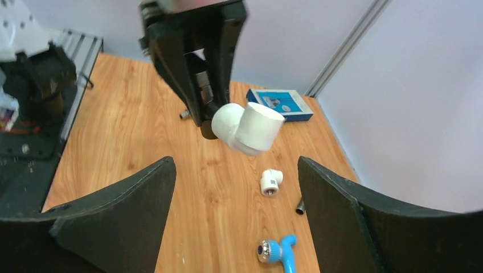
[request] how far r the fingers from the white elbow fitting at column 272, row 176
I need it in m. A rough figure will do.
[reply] 0.40 m
